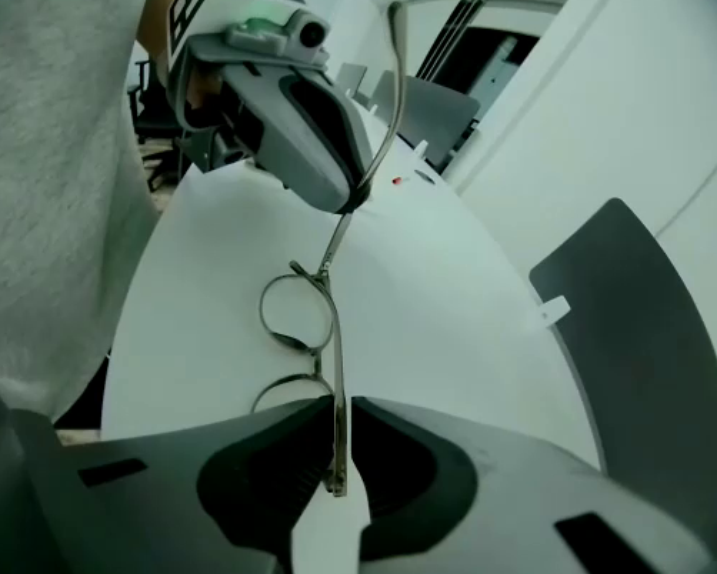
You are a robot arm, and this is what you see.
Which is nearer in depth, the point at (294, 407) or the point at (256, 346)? point at (294, 407)
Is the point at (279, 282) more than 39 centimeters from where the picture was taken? No.
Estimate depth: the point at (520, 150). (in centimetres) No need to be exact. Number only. 49
